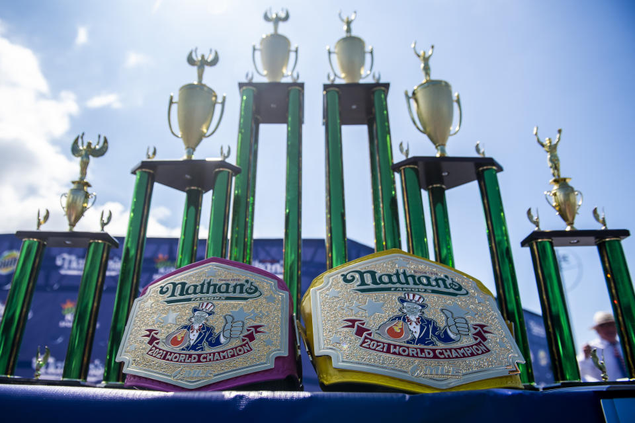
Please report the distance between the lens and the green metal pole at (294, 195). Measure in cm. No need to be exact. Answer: 147 cm
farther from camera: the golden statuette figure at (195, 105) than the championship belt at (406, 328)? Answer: Yes
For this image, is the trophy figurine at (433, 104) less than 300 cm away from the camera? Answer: Yes
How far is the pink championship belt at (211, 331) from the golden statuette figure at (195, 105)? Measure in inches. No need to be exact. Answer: 31 in
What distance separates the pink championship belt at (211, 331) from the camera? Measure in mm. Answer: 841 mm
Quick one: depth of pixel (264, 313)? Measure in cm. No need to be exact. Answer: 88 cm
